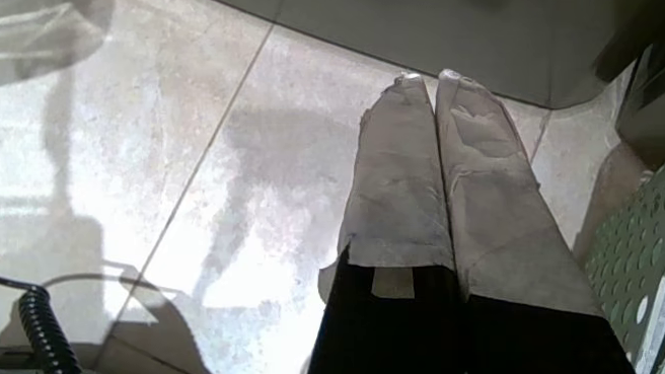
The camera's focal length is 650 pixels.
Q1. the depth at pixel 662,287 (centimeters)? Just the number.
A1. 39

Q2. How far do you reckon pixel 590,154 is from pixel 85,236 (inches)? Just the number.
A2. 22

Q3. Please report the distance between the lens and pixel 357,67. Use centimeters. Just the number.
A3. 75

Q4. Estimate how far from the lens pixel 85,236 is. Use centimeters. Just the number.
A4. 73

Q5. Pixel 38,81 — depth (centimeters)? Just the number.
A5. 77

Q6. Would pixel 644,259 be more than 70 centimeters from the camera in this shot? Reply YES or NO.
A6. NO.

